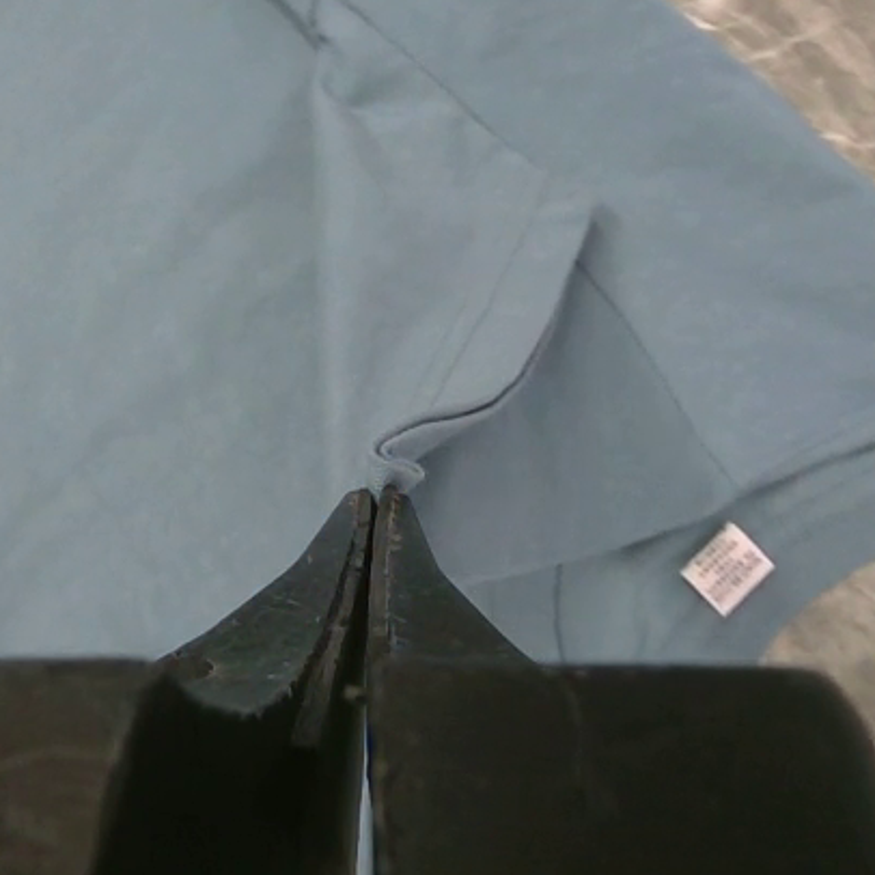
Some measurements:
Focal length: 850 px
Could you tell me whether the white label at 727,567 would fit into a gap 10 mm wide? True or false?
false
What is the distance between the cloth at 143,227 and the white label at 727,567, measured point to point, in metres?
0.249 m
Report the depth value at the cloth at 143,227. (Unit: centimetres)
32.6 cm
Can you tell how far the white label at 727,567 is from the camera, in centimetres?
29.3 cm
